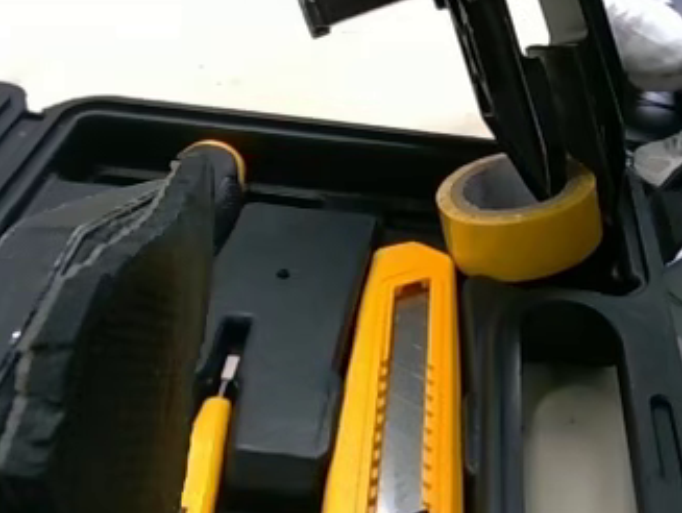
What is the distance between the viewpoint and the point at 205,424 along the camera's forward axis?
19.2 cm

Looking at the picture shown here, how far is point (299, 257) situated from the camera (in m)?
0.232

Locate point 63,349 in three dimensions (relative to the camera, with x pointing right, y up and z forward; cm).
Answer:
(-2.0, -0.7, 6.1)

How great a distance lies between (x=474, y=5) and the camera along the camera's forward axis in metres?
0.215

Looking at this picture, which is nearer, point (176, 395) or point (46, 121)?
point (176, 395)

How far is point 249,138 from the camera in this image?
0.263 meters

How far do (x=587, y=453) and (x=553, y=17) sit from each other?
0.383 feet

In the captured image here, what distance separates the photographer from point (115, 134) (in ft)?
0.884

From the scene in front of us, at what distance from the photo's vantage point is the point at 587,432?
8.12 inches

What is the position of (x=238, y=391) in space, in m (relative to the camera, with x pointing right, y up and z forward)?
(-0.024, -0.032, 0.198)

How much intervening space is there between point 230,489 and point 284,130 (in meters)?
0.119

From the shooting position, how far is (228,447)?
0.187 meters

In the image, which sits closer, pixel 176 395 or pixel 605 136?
pixel 176 395

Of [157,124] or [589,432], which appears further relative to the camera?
[157,124]

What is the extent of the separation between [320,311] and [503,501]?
0.073 m

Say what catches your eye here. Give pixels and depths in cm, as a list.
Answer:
- open tool case [301, 313]: 21.6 cm

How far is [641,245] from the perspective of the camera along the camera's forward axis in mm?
225
